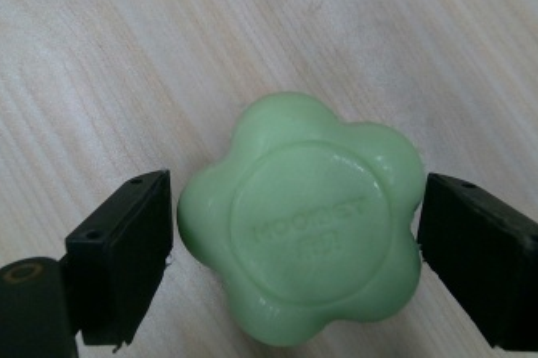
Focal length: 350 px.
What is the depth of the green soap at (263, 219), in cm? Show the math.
True size ≈ 5.6 cm
Edge pixels: (179, 219), (411, 219)
Size in pixels = 411 − 179 = 232 px
Depth = focal length × true size / size in pixels = 350 × 5.6 / 232 = 8.4 cm
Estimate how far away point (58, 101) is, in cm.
11.5
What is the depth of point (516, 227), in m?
0.065
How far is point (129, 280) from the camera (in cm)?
6.7
